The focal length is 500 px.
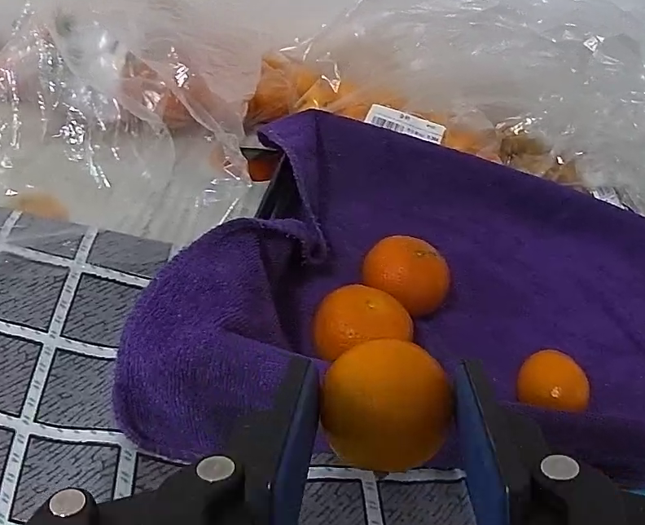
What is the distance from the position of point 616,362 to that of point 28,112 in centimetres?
35.2

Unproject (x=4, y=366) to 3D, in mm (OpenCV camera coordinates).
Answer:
(-124, 40, 162)

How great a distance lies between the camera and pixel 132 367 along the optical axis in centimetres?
15.4

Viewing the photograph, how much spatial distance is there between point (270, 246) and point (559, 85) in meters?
0.321

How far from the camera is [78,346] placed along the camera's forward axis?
0.181 m

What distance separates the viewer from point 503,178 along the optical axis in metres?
0.320

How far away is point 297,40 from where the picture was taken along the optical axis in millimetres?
384

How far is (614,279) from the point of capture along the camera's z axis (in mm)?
306

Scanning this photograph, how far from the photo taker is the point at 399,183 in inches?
12.43

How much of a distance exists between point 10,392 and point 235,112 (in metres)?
0.185

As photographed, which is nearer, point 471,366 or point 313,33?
point 471,366

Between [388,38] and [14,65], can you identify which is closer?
[14,65]

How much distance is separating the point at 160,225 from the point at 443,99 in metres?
0.250

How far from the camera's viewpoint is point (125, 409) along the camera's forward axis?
154 millimetres

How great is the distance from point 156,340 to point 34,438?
61mm

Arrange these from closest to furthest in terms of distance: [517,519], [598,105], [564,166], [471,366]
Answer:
[517,519], [471,366], [564,166], [598,105]

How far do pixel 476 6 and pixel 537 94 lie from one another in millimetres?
94

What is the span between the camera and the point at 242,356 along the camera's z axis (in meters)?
0.153

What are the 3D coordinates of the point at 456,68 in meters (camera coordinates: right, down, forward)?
(0.105, -0.156, 0.372)

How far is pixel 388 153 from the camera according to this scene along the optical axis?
0.315m

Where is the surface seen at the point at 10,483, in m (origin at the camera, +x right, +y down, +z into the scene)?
(-0.106, 0.073, 0.131)

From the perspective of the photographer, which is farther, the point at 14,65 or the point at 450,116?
the point at 450,116

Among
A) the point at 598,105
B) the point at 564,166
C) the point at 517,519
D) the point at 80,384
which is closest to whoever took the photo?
the point at 517,519
